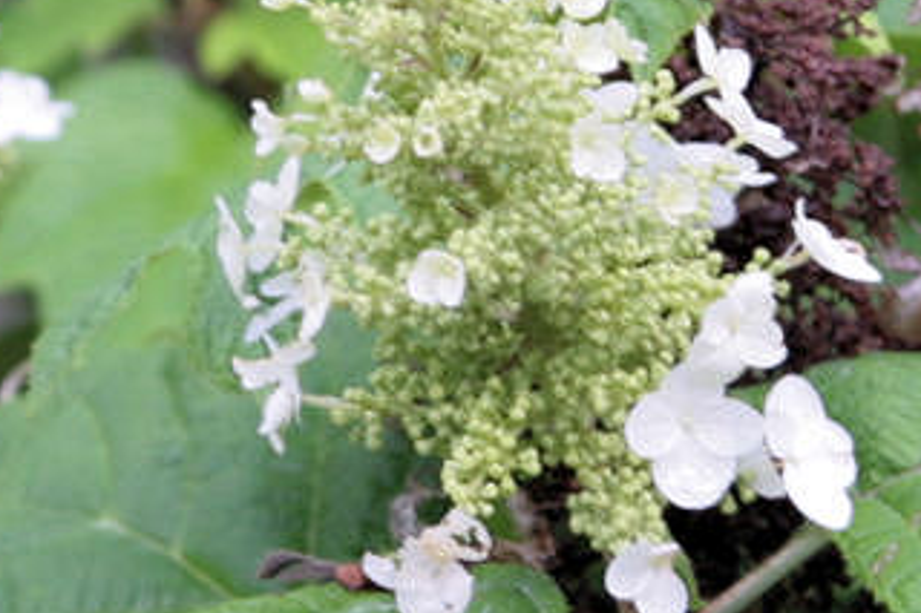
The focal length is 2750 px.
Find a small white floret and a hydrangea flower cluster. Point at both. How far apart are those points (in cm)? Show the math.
Small white floret: pixel (810, 453), depth: about 48.5 cm
Hydrangea flower cluster: pixel (531, 257), depth: about 47.8 cm
Difference in the image plane: about 6.0 cm
Depth difference = 48.5 - 47.8 = 0.7 cm
Straight-line distance = sqrt(difference in the image plane^2 + depth difference^2) = sqrt(6.0^2 + 0.7^2) = 6.0 cm
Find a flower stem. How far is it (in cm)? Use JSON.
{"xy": [743, 597], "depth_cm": 51.6}
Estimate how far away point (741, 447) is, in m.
0.47
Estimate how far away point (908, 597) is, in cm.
49.1
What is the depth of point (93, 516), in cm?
62.2
